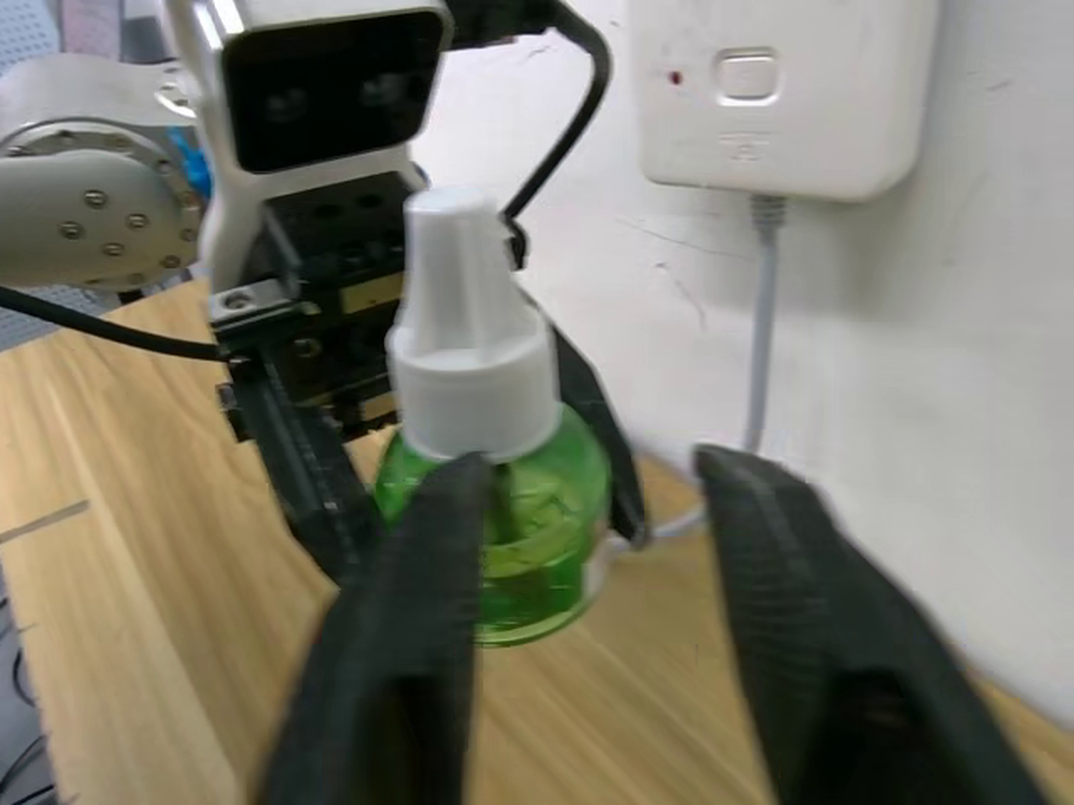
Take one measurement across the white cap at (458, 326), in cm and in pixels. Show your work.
Actual size ~ 2.5 cm
Endpoints: (389, 337), (541, 315)
Size in the image = sqrt((541 - 389)**2 + (337 - 315)**2) = 154 px
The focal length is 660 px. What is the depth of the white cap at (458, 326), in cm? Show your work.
Depth = focal length * actual size / size in the image = 660 * 2.5 / 154 = 10.7 cm
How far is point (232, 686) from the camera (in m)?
0.28
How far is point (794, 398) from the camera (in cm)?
28.6
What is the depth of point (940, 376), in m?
0.23
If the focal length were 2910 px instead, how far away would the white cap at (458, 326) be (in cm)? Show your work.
Depth = focal length * actual size / size in the image = 2910 * 2.5 / 154 = 47.2 cm
